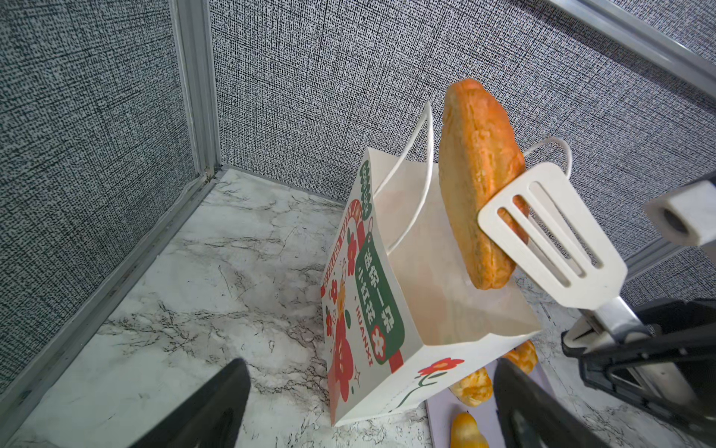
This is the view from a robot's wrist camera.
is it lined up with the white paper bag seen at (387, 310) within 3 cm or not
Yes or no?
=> No
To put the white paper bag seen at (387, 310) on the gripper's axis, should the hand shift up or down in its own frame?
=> Go down.
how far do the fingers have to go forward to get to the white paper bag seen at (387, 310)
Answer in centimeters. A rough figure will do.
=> Roughly 8 cm ahead of the tips.
